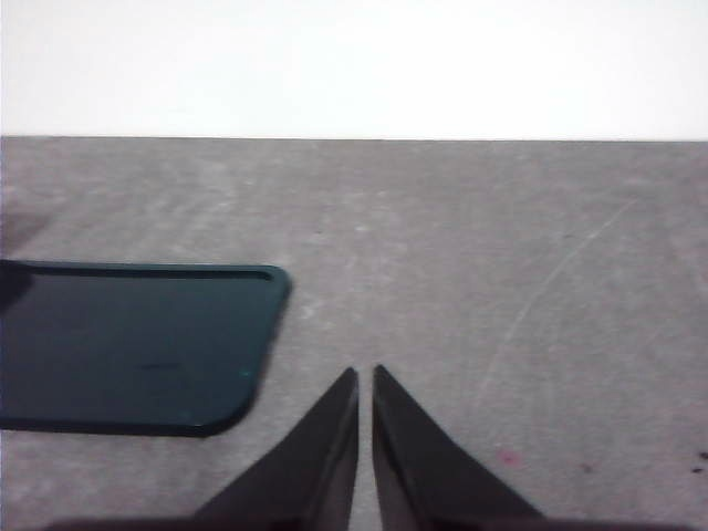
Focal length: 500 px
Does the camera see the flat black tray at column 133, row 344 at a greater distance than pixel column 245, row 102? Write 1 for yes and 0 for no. 0
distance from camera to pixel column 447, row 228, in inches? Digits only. 18.6
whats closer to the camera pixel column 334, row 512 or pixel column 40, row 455 pixel column 334, row 512
